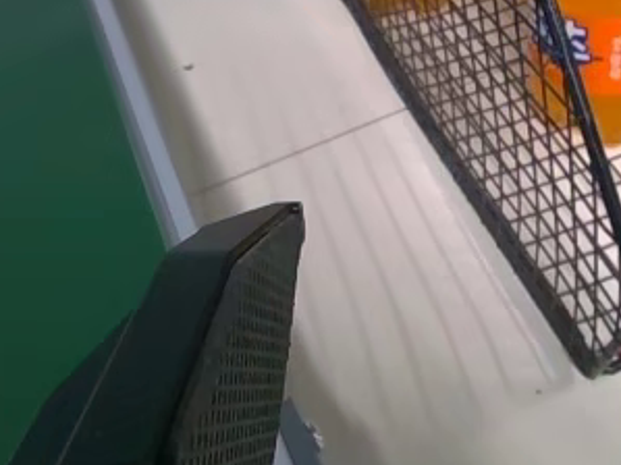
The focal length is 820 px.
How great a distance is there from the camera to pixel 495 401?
0.826ft

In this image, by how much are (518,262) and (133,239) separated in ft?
0.423

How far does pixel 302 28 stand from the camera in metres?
0.396

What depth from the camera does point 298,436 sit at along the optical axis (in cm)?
18.2

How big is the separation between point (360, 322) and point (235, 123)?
122mm

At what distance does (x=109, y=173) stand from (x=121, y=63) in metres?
0.063

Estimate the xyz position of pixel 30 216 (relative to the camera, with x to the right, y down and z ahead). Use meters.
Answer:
(-0.079, -0.005, 0.247)

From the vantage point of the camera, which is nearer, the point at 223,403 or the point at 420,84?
the point at 223,403

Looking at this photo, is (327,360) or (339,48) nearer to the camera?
(327,360)

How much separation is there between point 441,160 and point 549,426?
11.9cm

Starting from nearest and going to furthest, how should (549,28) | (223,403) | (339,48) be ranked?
(223,403) < (549,28) < (339,48)

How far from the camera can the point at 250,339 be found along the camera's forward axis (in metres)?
0.084

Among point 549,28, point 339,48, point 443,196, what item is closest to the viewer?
point 549,28

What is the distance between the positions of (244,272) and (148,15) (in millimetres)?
367

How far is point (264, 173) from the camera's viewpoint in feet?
1.108

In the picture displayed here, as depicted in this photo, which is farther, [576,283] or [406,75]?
[406,75]

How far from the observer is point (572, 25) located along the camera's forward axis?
28.3cm

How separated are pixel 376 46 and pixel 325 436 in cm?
18.9

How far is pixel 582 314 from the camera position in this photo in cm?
26.1

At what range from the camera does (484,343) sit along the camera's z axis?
26.5 cm

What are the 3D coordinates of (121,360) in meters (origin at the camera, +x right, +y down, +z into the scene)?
(-0.015, 0.010, 0.071)

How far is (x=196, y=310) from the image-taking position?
0.243ft

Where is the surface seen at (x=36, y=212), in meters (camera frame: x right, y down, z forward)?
(-0.078, -0.006, 0.247)
